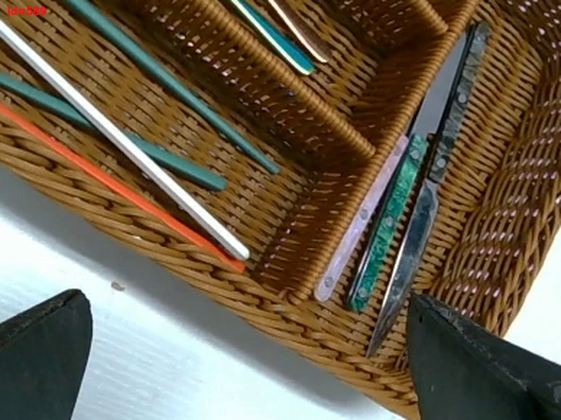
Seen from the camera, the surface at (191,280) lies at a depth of 9.5 inches.
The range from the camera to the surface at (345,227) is 10.9 inches.
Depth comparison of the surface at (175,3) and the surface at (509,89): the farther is the surface at (509,89).
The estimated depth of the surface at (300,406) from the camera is 13.1 inches.
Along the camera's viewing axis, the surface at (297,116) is 11.4 inches out.
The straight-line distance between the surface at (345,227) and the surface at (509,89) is 7.9 inches.
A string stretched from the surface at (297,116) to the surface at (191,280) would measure 4.0 inches.
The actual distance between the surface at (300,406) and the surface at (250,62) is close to 7.8 inches.
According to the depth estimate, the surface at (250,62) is 10.5 inches from the camera.
